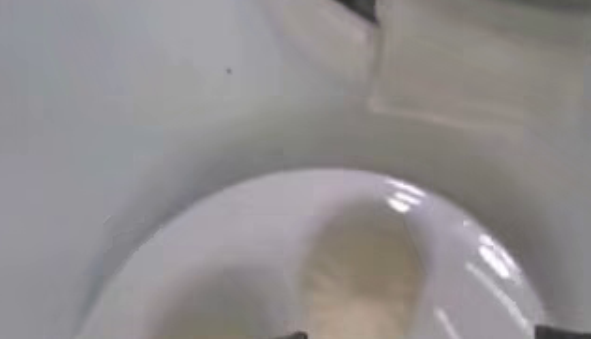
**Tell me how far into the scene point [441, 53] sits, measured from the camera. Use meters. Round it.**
0.22

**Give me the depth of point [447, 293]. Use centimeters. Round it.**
40

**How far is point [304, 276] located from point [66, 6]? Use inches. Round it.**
9

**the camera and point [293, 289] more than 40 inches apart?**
No.

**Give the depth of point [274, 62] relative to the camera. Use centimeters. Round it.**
42

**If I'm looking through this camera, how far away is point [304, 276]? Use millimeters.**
399

